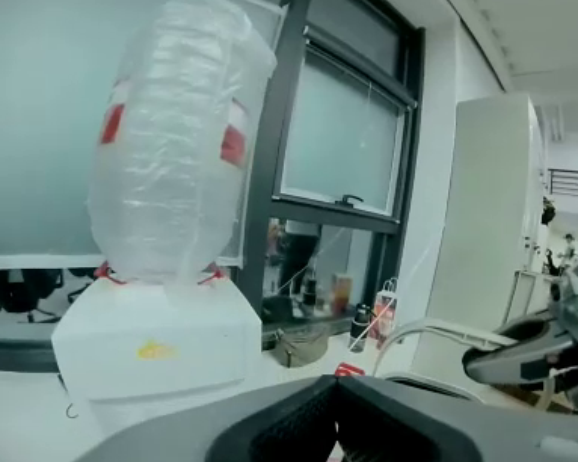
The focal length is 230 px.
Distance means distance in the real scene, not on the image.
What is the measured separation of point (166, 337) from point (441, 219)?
1.326 m

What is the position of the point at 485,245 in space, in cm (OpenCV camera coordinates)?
(95.8, 4.1, 86.7)

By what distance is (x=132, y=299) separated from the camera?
0.316 meters

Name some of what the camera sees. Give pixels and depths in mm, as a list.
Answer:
- handle (433,329): 180 mm

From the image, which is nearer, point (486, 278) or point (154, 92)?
point (154, 92)

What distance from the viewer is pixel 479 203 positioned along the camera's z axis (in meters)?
0.919

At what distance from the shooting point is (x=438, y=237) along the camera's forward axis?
1.103m

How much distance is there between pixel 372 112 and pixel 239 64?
3.778ft

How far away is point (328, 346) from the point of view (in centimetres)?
105.6

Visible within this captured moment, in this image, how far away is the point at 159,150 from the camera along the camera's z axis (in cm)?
28.8

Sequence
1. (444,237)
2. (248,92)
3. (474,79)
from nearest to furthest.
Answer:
(248,92)
(444,237)
(474,79)

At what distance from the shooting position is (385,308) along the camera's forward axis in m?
1.115

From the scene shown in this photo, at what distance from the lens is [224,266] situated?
38.09 inches

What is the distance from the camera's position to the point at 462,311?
36.04 inches

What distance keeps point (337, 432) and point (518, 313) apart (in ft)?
4.848

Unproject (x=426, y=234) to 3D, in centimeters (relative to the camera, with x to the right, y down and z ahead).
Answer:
(79.4, 0.4, 117.6)

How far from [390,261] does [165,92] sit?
55.96 inches

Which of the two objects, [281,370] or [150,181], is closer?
[150,181]
